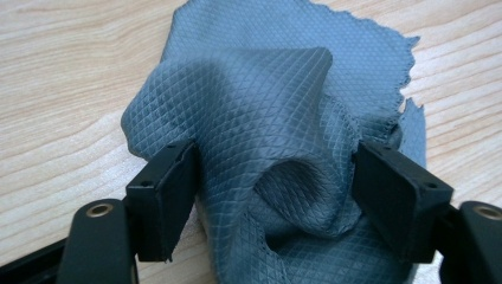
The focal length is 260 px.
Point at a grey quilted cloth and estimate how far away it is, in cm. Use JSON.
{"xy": [277, 78], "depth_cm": 7.9}
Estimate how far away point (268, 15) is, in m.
0.143
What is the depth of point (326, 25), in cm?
13.9
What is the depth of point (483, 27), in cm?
14.3
